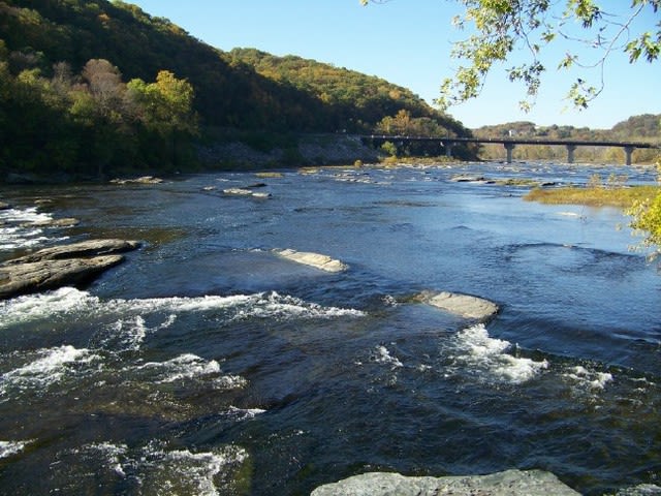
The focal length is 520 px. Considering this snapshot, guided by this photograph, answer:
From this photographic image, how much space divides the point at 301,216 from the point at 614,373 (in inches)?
1133

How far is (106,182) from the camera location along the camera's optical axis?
61.8 metres

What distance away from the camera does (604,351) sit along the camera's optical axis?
521 inches

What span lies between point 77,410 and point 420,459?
638 centimetres

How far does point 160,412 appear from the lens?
9648 millimetres

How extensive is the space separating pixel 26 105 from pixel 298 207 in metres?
36.4

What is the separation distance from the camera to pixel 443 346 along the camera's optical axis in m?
13.2

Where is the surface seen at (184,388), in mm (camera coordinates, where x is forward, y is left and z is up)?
(10695, 3033, -2905)

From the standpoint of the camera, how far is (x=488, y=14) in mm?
9484

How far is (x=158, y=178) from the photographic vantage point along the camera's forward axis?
68.5m

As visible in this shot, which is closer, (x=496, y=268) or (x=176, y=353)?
(x=176, y=353)

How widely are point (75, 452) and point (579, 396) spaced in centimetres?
954

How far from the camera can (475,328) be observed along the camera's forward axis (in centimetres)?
1475

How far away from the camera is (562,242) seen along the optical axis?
97.8ft

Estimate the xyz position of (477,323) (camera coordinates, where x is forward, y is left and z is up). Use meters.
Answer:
(15.15, -4.33, -2.23)

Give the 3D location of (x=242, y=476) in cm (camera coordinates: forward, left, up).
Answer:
(784, 134, -348)

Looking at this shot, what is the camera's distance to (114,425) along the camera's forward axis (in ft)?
30.3

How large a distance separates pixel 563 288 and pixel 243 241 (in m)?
16.6

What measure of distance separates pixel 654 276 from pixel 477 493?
19257 mm

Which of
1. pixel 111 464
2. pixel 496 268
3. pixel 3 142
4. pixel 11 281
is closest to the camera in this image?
pixel 111 464

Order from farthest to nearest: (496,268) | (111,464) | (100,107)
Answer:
(100,107) → (496,268) → (111,464)

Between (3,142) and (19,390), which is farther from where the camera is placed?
(3,142)

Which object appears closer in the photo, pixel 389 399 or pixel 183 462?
pixel 183 462
